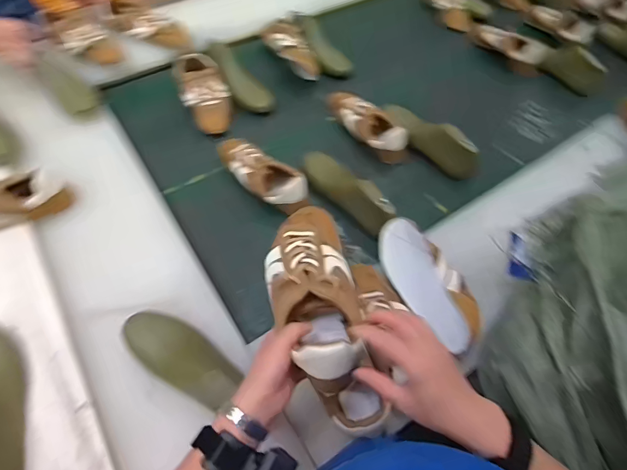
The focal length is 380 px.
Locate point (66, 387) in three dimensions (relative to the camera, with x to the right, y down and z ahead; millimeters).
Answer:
(-386, 238, 588)

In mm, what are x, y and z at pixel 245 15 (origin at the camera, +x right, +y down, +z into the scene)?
(-264, -852, 1455)

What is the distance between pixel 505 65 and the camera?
1.135 metres

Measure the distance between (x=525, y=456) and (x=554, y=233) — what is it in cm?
40.5

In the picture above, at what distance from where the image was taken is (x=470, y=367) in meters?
0.632

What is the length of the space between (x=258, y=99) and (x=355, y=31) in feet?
2.322

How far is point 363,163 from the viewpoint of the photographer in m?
0.932

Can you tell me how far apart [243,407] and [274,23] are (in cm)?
104.4

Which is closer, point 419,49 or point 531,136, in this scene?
point 531,136

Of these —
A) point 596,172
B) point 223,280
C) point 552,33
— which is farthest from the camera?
point 552,33

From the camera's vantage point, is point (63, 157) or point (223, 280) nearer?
point (63, 157)

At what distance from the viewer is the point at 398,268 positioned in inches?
26.64

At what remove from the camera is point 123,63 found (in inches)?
39.47

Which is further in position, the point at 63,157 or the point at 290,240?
the point at 63,157

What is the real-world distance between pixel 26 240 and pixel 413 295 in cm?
72.5

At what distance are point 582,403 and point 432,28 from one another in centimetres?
118.2

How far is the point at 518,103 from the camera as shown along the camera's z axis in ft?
3.689

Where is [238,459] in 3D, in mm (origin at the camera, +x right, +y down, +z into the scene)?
(-74, 222, 370)

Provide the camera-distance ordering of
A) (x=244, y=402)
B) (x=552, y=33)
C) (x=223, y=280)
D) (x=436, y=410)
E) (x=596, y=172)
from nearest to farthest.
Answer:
(x=436, y=410) < (x=244, y=402) < (x=596, y=172) < (x=223, y=280) < (x=552, y=33)

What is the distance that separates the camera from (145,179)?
82.7cm

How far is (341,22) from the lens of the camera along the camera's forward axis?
1455 mm

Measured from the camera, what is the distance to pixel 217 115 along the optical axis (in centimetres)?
93.3

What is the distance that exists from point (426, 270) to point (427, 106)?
93.1cm
